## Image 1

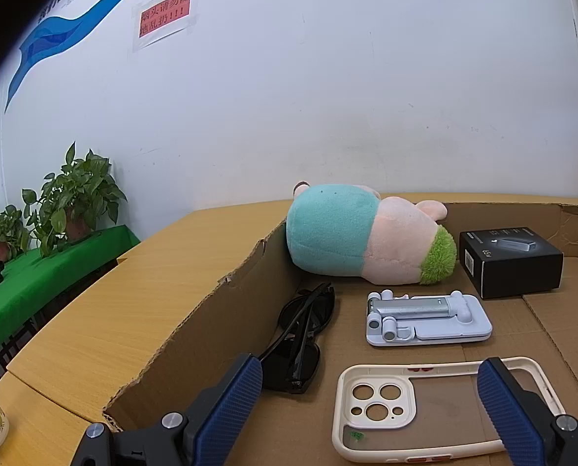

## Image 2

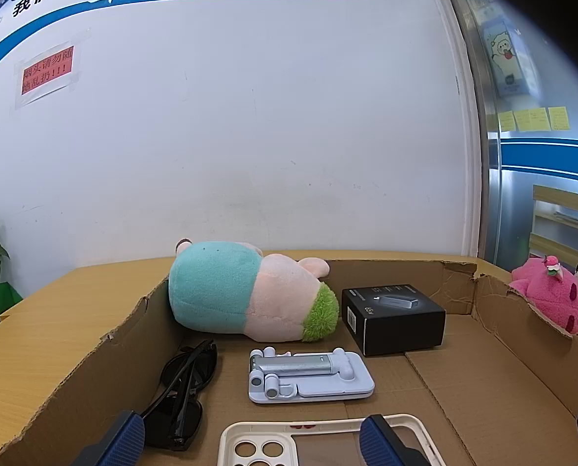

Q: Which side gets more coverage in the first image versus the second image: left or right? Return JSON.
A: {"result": "left"}
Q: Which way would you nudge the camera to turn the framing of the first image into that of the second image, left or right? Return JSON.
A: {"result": "right"}
